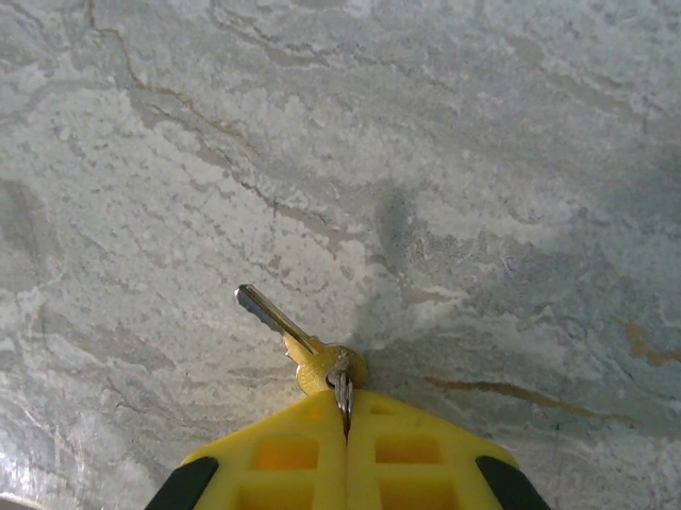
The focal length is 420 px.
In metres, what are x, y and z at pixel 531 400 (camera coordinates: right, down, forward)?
(0.040, 0.031, 0.087)

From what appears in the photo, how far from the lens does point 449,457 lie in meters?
0.064

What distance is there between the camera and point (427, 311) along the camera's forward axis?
0.089m

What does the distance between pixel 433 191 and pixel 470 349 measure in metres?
0.034

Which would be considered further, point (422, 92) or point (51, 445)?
point (51, 445)

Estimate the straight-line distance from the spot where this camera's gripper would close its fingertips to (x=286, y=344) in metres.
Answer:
0.020

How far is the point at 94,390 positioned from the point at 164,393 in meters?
0.020

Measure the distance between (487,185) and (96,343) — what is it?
99mm

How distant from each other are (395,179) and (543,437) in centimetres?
6.3

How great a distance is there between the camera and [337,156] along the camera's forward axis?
88 millimetres

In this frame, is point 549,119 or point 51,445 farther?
point 51,445

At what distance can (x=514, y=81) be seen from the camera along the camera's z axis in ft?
0.264

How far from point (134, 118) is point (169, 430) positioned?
0.075 metres

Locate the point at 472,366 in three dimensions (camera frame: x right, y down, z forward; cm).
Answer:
(2.8, 2.4, 8.8)

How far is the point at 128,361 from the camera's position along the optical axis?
102 mm

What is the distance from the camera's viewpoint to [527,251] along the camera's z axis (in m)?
0.084

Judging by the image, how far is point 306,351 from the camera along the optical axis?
9.3cm

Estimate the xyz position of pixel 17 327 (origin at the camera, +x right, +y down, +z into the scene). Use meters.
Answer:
(-0.083, 0.019, 0.106)

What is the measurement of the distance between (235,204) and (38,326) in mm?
62

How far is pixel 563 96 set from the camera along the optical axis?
0.080 m

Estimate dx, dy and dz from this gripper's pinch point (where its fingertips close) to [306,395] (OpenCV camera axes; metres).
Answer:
(-0.009, -0.003, 0.001)

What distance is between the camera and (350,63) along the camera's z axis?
0.279 ft

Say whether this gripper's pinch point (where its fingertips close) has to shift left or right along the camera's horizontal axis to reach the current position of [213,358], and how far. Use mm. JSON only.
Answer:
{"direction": "left", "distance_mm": 31}
